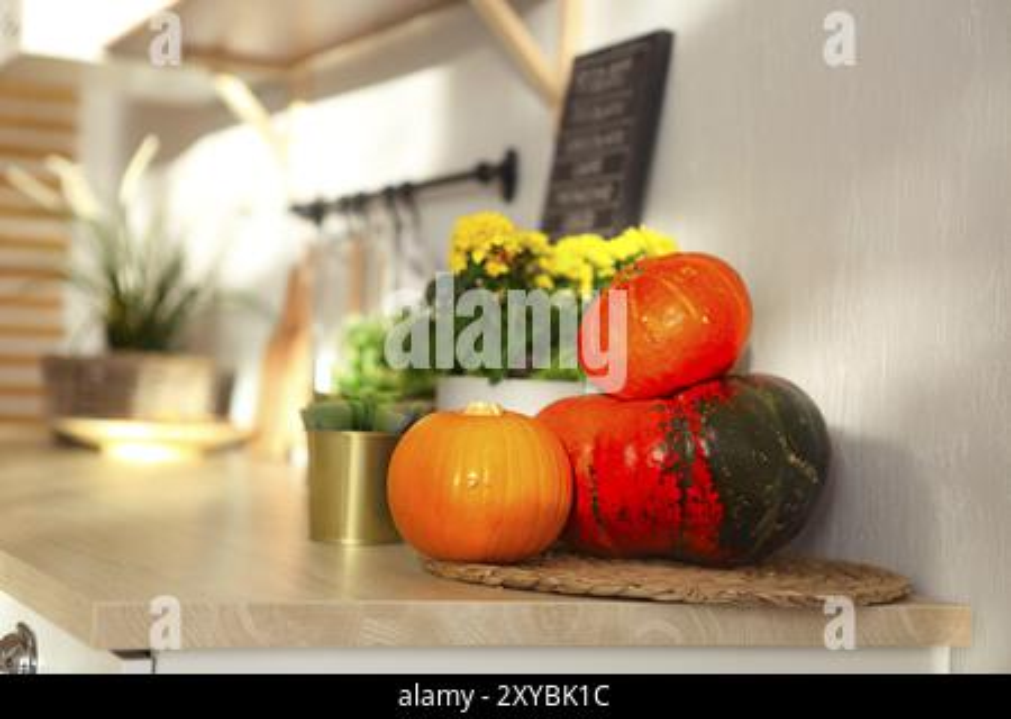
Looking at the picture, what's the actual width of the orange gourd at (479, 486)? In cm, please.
14.1

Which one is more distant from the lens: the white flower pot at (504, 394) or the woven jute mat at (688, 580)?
white flower pot

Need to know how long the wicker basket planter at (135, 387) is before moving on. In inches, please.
9.9

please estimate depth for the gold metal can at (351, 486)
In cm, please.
216.7

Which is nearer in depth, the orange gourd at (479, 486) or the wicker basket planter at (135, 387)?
orange gourd

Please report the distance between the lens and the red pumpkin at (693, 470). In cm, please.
195.7

